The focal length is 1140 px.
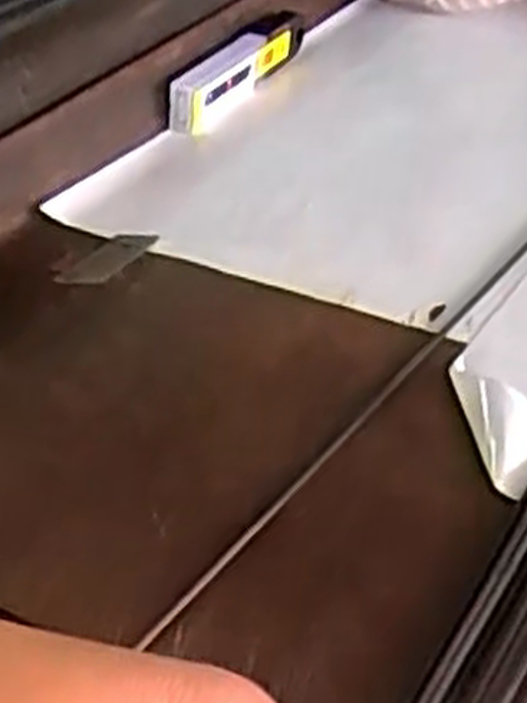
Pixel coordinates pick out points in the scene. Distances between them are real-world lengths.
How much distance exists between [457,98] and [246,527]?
321 millimetres

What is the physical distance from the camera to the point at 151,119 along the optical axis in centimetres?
56.1

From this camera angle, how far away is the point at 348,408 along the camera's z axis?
1.283 ft

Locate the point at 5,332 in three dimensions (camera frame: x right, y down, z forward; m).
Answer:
(-0.097, -0.007, 0.425)

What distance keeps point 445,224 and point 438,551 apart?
18.5cm

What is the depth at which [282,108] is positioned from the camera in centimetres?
58.4

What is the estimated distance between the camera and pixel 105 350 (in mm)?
419

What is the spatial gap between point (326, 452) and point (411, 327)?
0.08 meters

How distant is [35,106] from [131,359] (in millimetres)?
133

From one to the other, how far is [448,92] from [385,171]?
9.6cm

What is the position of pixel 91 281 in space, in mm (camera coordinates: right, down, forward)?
(-69, -28, 456)

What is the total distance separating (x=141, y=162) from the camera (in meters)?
0.53

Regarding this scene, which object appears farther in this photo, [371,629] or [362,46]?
[362,46]

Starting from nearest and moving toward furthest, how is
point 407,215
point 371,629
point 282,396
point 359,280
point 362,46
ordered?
1. point 371,629
2. point 282,396
3. point 359,280
4. point 407,215
5. point 362,46

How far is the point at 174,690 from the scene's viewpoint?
20.4 centimetres

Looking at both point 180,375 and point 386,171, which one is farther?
point 386,171

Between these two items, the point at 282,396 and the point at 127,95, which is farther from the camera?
the point at 127,95

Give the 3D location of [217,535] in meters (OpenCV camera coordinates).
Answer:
(-0.014, 0.056, 0.347)

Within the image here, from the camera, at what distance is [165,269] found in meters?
0.46

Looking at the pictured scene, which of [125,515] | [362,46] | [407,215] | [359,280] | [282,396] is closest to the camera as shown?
[125,515]

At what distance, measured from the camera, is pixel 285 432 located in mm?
378

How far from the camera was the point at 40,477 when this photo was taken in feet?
1.21

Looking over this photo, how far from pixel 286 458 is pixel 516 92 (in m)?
0.31
